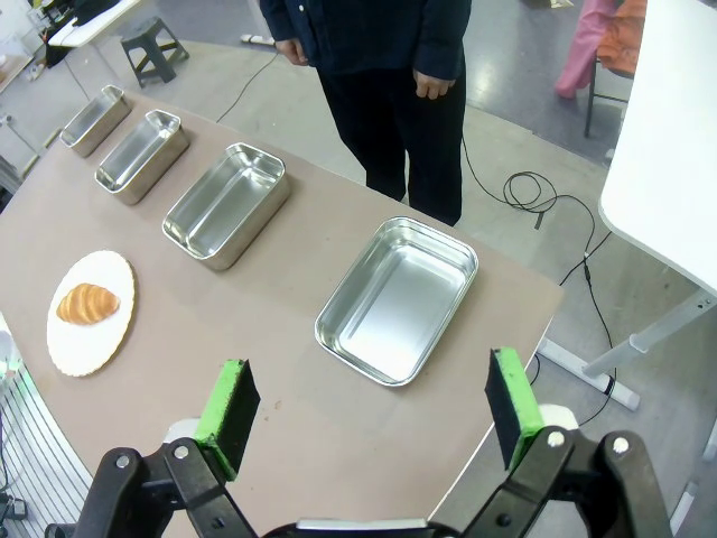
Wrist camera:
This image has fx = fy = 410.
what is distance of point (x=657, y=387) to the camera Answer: 3.7 ft
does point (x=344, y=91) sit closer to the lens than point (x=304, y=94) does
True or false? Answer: True
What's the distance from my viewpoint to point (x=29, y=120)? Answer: 9.3 ft
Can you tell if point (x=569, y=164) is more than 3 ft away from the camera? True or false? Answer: True
